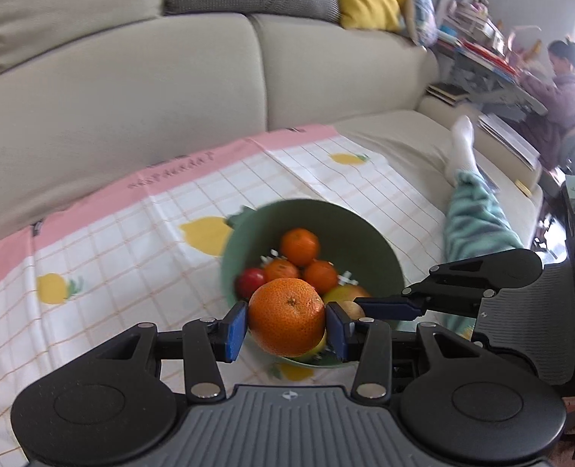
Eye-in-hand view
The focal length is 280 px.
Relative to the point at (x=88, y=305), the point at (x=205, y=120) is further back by 25.1 cm.
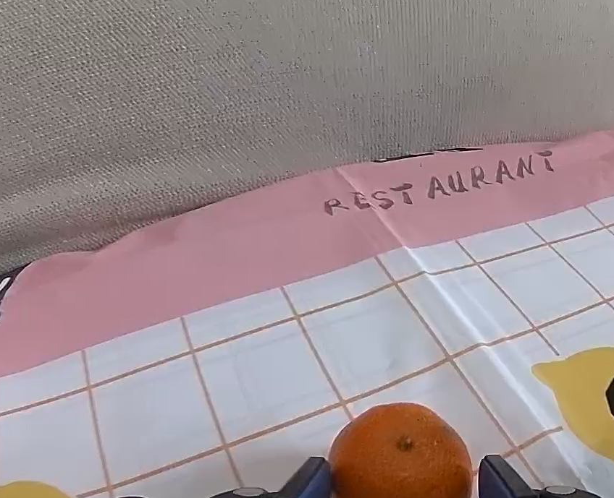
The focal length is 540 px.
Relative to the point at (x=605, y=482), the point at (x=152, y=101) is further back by 14.6 cm.
